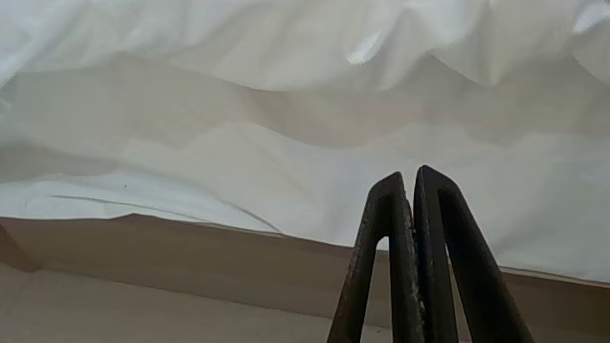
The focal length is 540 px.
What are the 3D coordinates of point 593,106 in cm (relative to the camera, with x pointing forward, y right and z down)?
(36.5, 20.2, -4.6)

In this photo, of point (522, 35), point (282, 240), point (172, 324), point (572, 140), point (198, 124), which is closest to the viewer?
point (522, 35)

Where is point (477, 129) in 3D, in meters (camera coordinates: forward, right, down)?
(0.405, 0.132, -0.032)

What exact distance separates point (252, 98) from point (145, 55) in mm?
93

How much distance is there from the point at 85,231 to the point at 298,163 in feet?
1.234

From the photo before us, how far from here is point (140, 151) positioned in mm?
538

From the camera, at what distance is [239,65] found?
38.0cm

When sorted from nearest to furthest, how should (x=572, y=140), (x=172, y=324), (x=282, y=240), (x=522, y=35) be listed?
(x=522, y=35), (x=572, y=140), (x=282, y=240), (x=172, y=324)

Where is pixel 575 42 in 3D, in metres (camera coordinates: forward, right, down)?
(0.305, 0.157, -0.075)

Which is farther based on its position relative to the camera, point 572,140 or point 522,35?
point 572,140

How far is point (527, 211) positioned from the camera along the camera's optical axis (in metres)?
0.429

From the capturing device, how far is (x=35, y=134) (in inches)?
21.75

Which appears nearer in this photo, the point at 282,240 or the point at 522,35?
the point at 522,35

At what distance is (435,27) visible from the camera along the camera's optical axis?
319 mm

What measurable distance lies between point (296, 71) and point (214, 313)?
20.63 inches

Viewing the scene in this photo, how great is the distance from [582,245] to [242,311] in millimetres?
506

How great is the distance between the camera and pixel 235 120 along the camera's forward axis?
46.5cm

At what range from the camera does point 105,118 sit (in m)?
0.513

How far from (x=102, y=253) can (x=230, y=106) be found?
1.355ft

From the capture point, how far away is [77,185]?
602 mm

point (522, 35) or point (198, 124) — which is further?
point (198, 124)

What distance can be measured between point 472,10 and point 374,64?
68 mm

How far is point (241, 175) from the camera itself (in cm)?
50.3
